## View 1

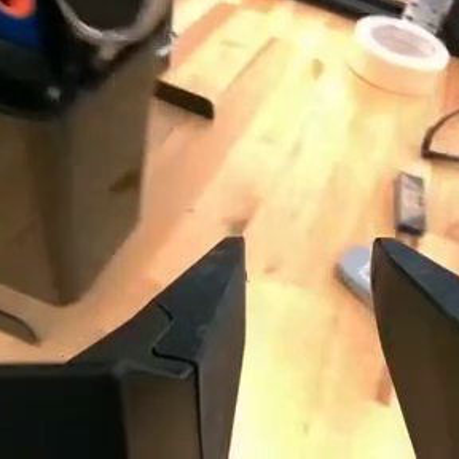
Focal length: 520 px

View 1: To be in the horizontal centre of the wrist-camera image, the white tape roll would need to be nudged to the left.
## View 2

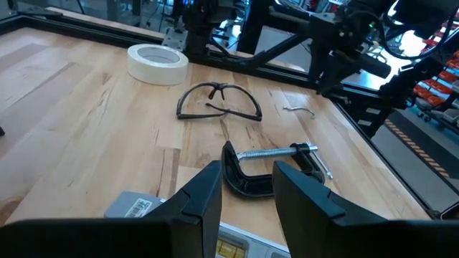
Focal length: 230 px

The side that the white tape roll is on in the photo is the left.
